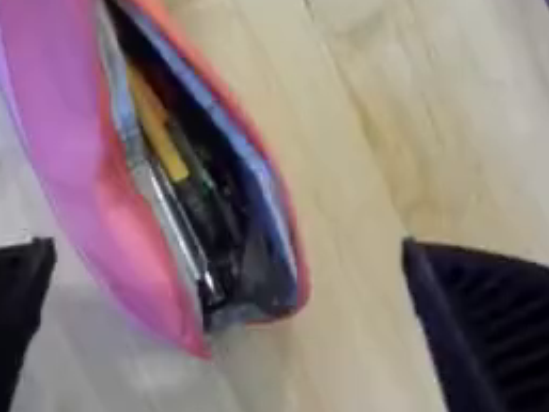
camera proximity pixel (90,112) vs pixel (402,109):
pixel (90,112)
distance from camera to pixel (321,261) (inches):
18.1
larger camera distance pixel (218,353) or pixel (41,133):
pixel (218,353)
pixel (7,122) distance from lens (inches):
15.7
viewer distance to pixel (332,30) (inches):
18.3
